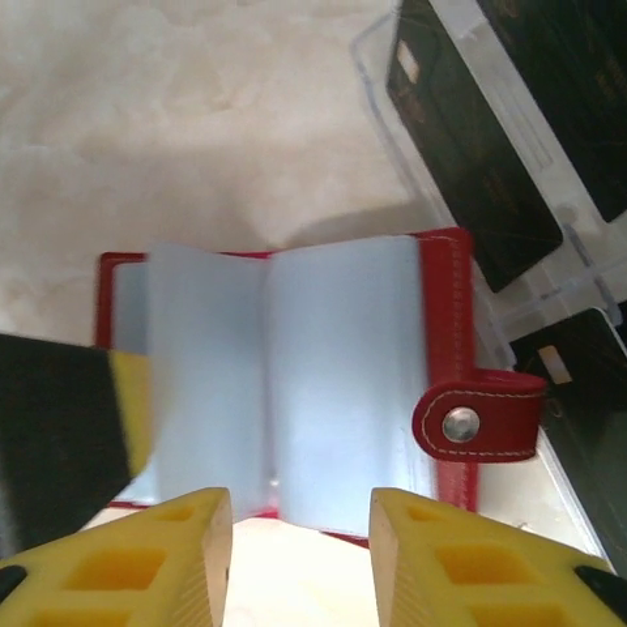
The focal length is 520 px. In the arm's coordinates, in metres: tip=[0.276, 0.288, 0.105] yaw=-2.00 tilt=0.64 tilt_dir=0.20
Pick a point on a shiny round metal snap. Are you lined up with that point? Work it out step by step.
Shiny round metal snap: at (461, 423)
Spot straight below the gripper: (381, 452)
Offset right in the image ≈ 0.024 m
Offset up in the image ≈ 0.011 m
Image right, in the arm's axes = (cos(yaw), sin(yaw)) = (cos(-2.00), sin(-2.00)) = (-0.416, -0.909)
Image up, in the arm's axes = (-sin(yaw), cos(yaw)) = (0.909, -0.416)
Move = offset right · image right + offset up · image up = 0.024 · (-0.416, -0.909) + 0.011 · (0.909, -0.416) = (0.000, -0.026) m
Target = tip + move = (0.276, 0.288) + (0.000, -0.026) = (0.276, 0.262) m
Distance to move = √(0.000² + (-0.026)²) = 0.026 m
Lined up (within 0.02 m)? 0.026 ≥ 0.02, so no
